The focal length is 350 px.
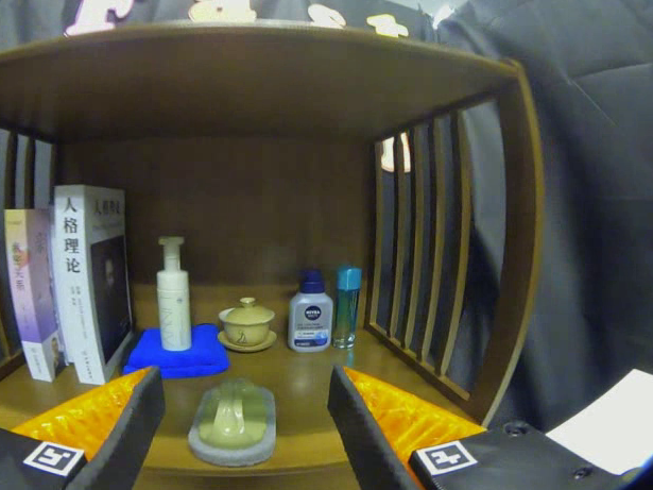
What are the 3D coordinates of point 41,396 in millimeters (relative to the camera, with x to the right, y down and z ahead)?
(-291, 197, 245)

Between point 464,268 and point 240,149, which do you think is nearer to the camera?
point 464,268

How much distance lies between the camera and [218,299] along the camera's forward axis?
51.6cm

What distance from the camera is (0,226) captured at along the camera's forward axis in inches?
10.56

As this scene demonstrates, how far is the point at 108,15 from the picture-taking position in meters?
0.664

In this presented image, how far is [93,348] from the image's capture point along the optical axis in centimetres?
29.6

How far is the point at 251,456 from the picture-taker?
22.6cm

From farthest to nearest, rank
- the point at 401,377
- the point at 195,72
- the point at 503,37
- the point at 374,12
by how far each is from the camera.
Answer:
the point at 374,12
the point at 503,37
the point at 401,377
the point at 195,72

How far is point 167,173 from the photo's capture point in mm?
474

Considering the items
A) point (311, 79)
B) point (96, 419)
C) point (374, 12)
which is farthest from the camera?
point (374, 12)

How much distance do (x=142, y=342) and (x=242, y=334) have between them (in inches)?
5.34

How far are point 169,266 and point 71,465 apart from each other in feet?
1.280

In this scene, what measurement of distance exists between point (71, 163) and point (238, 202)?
0.283 meters

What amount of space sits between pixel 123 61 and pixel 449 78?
0.881 ft

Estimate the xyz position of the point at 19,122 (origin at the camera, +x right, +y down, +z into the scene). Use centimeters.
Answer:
(-35.1, -16.8, 26.5)

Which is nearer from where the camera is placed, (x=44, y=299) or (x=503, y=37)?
(x=44, y=299)

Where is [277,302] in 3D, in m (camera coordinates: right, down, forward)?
(-0.076, 0.105, 0.544)

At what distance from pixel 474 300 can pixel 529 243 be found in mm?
845

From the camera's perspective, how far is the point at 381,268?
552 mm

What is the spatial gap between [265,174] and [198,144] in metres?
0.119

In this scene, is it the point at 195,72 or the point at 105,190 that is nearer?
the point at 195,72

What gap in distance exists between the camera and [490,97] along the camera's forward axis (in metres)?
0.269

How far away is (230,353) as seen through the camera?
44.8cm
